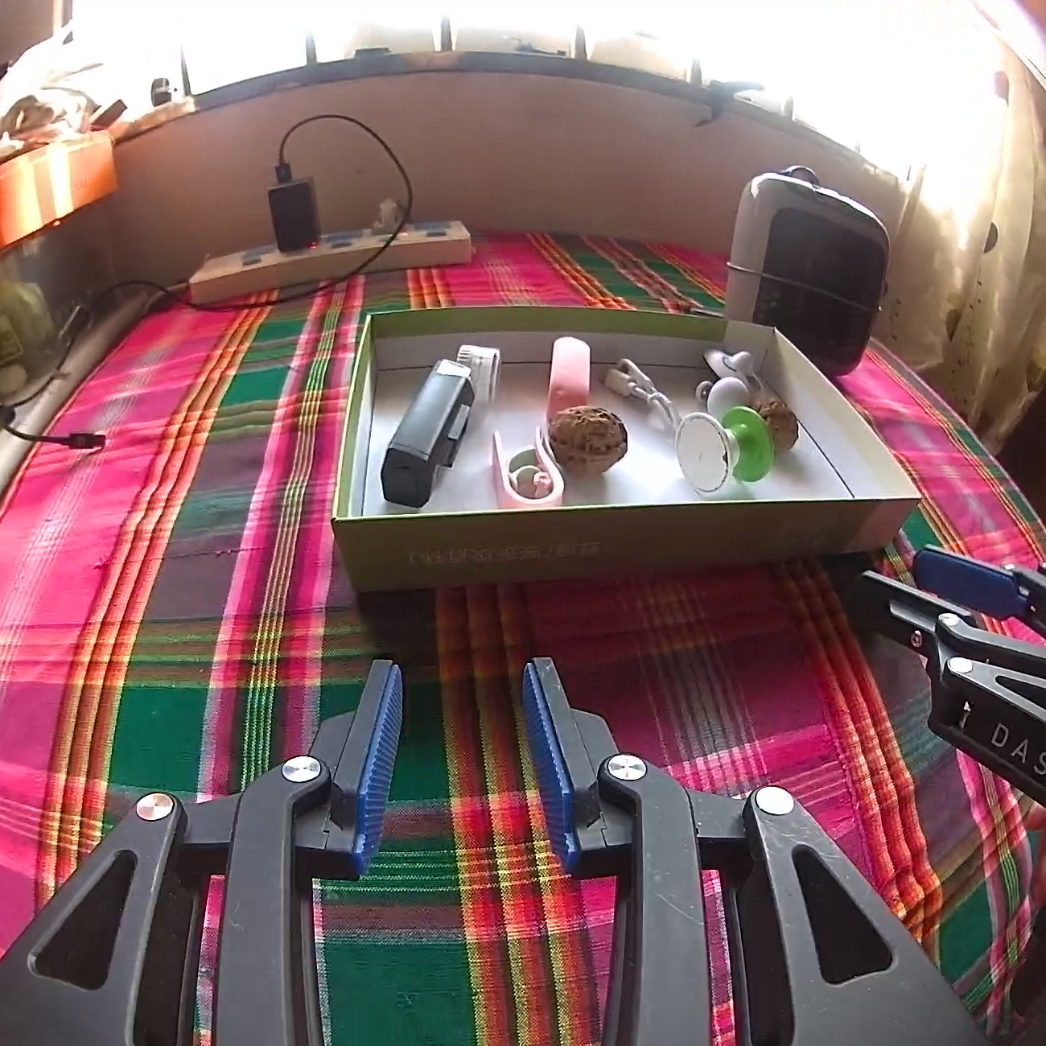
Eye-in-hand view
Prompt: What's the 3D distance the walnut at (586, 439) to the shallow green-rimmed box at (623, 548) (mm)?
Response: 49 mm

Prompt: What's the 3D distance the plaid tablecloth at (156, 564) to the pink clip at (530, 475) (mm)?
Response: 152 mm

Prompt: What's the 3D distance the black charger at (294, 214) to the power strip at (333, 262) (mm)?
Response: 62 mm

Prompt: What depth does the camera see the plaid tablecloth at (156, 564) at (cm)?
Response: 17.3 cm

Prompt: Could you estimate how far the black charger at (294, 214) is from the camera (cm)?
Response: 34.1 cm

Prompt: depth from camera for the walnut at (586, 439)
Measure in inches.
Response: 7.1 in

